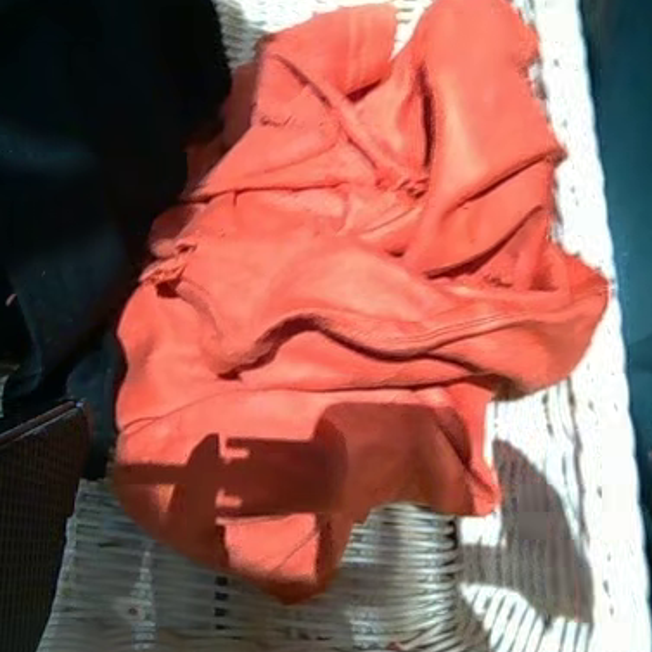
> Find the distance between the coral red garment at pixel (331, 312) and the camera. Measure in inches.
7.8 in.
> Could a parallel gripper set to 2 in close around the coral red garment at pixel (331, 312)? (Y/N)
N.
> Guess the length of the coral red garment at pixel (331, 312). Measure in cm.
20.3 cm.
